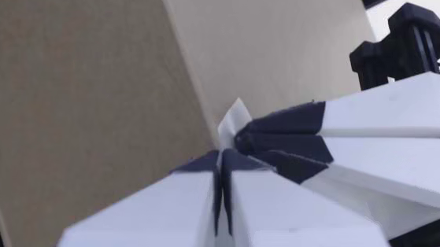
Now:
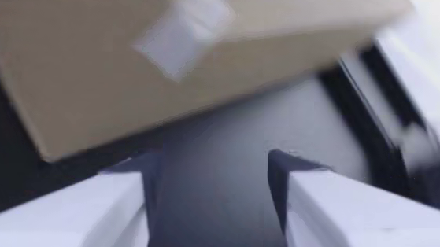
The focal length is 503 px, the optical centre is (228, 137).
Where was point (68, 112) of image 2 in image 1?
[48, 212]
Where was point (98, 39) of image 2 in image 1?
[107, 142]
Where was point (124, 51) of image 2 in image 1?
[136, 165]
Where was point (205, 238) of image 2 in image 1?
out of view
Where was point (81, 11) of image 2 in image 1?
[94, 105]
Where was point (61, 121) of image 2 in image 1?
[35, 219]
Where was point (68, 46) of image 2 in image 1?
[68, 138]
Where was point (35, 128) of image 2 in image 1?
[1, 217]
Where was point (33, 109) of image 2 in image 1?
[4, 195]
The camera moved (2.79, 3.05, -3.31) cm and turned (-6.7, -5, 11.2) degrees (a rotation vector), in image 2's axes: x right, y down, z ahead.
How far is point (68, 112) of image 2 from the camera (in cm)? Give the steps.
In image 1: (48, 212)
Lens distortion: small
Without the rotation = (48, 212) rotated by (6.7, 5, -11.2) degrees = (110, 180)
Disparity in y = 180 - 112 = 68 px
Pixels from centre = 180 - 137 = 43 px
Depth = (focal length · move down - pixels from centre · move ahead) / disparity = (503 · 3.05 - 43 · (-3.31)) / 68 = (1534.15 - (-142.33)) / 68 = 1676.48 / 68 = 24.7 cm
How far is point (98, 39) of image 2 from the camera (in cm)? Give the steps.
In image 1: (107, 142)
Lens distortion: small
Without the rotation = (107, 142) rotated by (6.7, 5, -11.2) degrees = (150, 103)
Disparity in y = 103 - 39 = 64 px
Pixels from centre = 103 - 137 = -34 px
Depth = (focal length · move down - pixels from centre · move ahead) / disparity = (503 · 3.05 - (-34) · (-3.31)) / 64 = (1534.15 - 112.54) / 64 = 1421.61 / 64 = 22.2 cm
